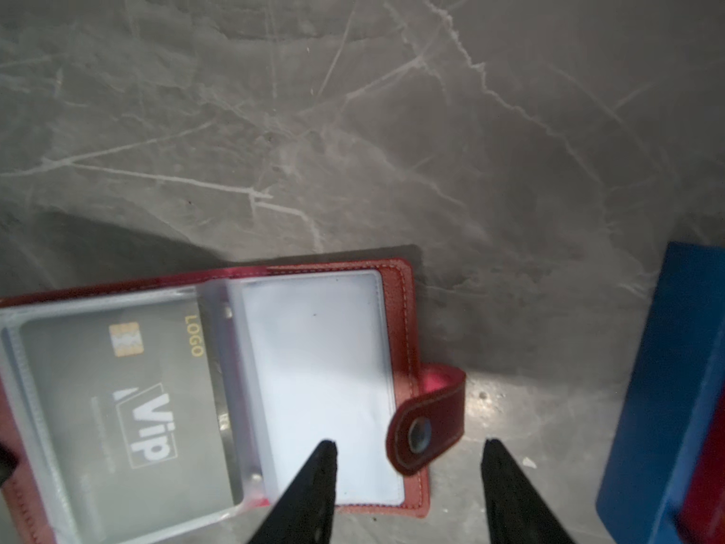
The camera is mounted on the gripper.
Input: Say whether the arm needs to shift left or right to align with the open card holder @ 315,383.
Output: Relative to the end effector, the open card holder @ 315,383 falls on the left.
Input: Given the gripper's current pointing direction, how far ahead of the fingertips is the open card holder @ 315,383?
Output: For the fingertips to be even with the open card holder @ 315,383, the arm must advance 37 millimeters.
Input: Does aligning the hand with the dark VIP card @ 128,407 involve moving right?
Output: No.
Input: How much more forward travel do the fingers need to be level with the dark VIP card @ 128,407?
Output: In the pointing direction, the distance still to close between the jaws and the dark VIP card @ 128,407 is 18 millimeters.
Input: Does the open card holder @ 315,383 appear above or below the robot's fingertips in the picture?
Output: In the picture, the open card holder @ 315,383 is above the robot's fingertips.
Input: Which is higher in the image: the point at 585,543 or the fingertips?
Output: In the image, the fingertips appear higher than the point at 585,543.
